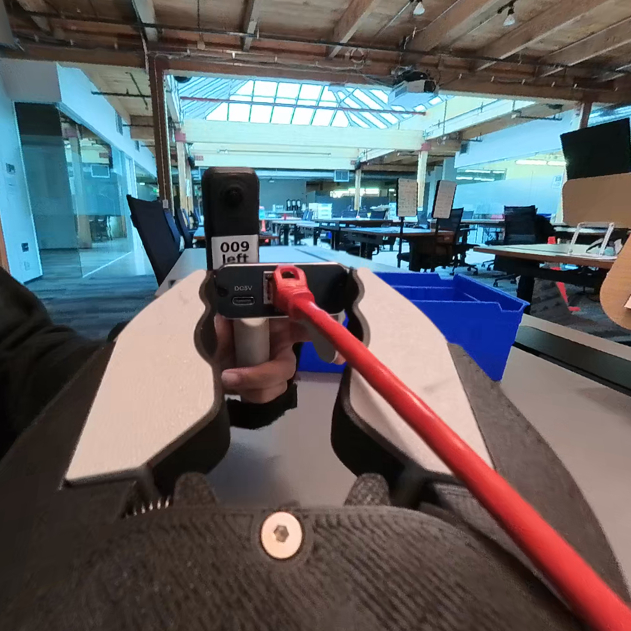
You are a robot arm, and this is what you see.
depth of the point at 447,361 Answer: Approximately 90mm.
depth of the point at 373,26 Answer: Approximately 4562mm.
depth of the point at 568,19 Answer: Approximately 4266mm.
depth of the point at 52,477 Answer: Approximately 58mm.
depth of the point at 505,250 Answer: Approximately 2120mm.
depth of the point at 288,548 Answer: Approximately 54mm.
